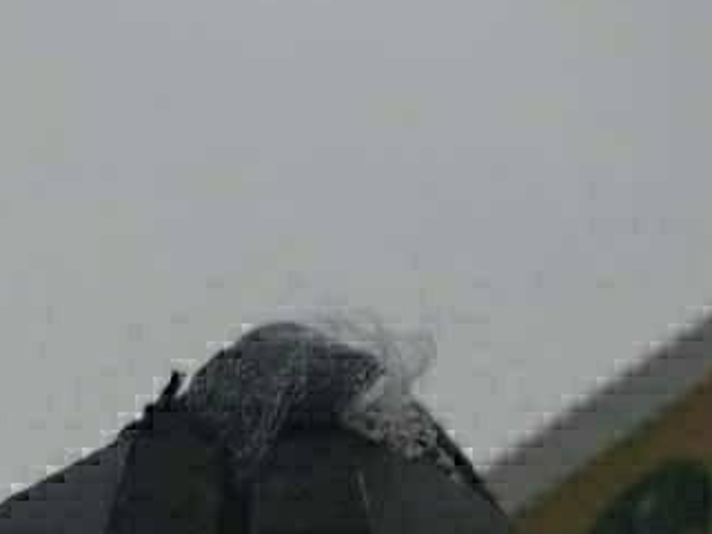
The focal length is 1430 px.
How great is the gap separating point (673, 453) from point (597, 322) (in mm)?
101

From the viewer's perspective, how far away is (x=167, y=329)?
1.903ft

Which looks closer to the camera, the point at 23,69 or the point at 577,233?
the point at 577,233

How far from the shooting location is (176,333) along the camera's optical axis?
0.576 meters

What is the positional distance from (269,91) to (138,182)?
0.290 feet

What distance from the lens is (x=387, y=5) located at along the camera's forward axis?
762 mm

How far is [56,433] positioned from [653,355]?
8.96 inches

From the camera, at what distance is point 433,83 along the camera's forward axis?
2.280 ft

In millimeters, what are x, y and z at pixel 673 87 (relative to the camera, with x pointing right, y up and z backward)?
(145, 83, -662)

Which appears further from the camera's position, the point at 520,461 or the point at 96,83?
the point at 96,83

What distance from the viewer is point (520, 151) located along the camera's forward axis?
2.100 feet

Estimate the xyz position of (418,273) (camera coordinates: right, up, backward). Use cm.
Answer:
(2.5, -0.3, -58.4)

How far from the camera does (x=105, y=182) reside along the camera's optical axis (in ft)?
2.209

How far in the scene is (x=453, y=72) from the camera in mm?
700

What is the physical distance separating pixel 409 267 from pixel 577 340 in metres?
0.082

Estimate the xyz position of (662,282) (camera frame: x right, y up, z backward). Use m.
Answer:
(0.119, -0.006, -0.560)

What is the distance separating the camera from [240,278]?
59.9cm

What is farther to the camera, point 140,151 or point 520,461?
point 140,151

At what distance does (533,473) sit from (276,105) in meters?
0.261

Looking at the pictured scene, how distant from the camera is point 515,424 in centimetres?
51.3

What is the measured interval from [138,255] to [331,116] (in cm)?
12.5
